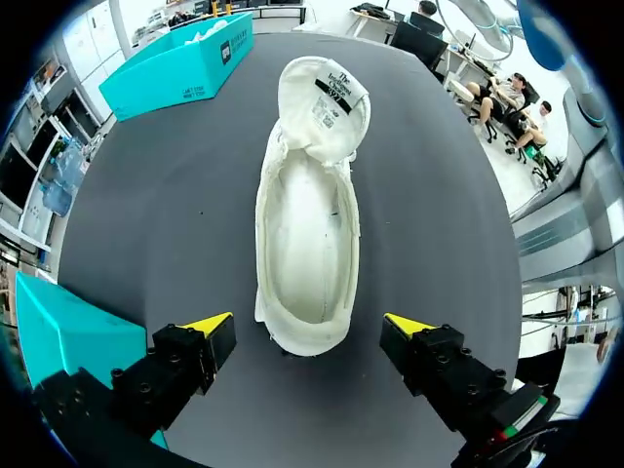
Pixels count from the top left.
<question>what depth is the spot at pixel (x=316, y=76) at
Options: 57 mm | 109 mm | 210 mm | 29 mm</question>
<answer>109 mm</answer>
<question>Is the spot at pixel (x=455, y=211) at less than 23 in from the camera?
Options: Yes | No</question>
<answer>Yes</answer>
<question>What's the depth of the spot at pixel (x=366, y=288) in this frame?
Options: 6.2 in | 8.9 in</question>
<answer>8.9 in</answer>
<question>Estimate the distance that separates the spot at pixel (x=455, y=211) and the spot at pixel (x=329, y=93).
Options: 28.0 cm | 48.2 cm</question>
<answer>28.0 cm</answer>
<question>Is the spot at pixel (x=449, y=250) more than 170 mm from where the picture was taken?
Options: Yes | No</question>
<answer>Yes</answer>
